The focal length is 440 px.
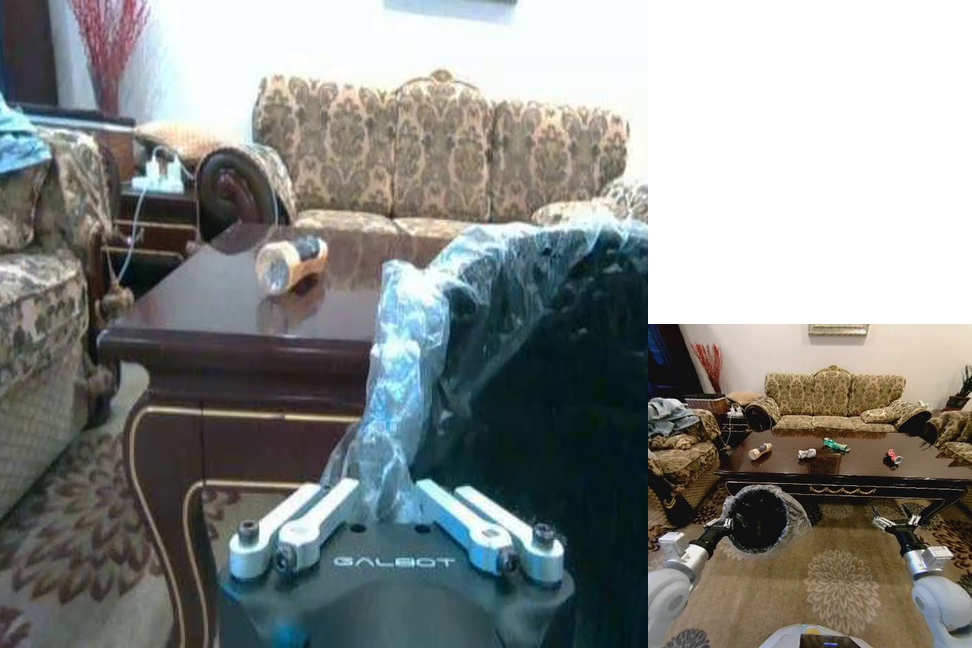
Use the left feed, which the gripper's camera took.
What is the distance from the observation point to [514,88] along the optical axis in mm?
2532

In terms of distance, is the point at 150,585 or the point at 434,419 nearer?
the point at 434,419

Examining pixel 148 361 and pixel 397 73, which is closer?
pixel 148 361

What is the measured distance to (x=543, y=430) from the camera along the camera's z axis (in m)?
0.229

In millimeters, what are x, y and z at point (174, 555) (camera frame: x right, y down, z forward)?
(-245, 287, 740)

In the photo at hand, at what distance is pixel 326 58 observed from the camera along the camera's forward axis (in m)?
2.532

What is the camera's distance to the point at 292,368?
0.629 m

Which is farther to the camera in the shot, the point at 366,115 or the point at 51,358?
the point at 366,115

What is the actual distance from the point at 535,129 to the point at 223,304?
7.110 feet

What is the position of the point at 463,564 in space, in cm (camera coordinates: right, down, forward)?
(3.8, 4.9, 11.4)

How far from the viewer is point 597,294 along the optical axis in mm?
218

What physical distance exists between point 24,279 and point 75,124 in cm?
104.2

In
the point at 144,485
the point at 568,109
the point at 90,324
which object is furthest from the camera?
the point at 568,109

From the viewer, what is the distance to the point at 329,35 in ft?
8.221

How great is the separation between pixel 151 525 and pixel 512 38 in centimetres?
268.9

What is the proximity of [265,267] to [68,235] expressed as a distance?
0.770m

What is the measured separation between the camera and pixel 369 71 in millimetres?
2540

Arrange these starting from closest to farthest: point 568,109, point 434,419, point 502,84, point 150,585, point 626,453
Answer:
point 434,419, point 626,453, point 150,585, point 568,109, point 502,84

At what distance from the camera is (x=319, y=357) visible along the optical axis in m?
0.618

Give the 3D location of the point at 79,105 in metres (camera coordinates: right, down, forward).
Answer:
(-1.393, -0.935, 2.608)

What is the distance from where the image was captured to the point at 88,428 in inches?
55.84

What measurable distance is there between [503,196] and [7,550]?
230.8 cm

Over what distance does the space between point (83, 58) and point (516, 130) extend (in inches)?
95.75
